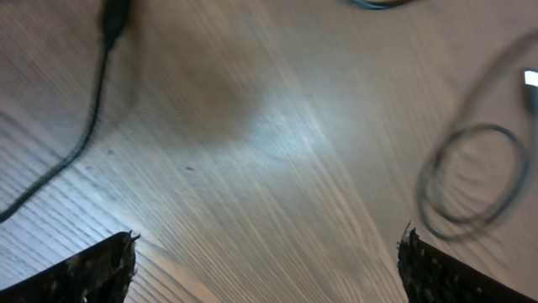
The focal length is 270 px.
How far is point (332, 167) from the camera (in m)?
0.236
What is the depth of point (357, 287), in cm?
28.7
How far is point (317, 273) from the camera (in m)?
0.269
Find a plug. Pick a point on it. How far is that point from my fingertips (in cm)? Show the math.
Where the fingertips would meet: pixel (267, 248), depth ≈ 9.5 cm
Plug: pixel (118, 12), depth ≈ 16.8 cm
Ahead = object depth - fingertip depth = 16.8 - 9.5 = 7.3 cm
Right of the fingertips ≈ -9.3 cm
Down from the fingertips ≈ -12.0 cm
Distance = √(ahead² + right² + down²) = √(7.3² + (-9.3)² + (-12.0)²) = 16.8 cm
